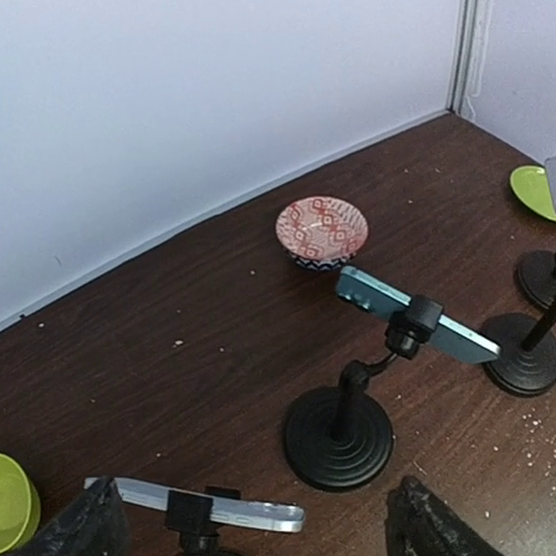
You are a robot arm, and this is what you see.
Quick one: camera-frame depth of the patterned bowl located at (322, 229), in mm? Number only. 576
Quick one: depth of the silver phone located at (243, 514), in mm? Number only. 219
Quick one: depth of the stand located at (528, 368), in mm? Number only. 401
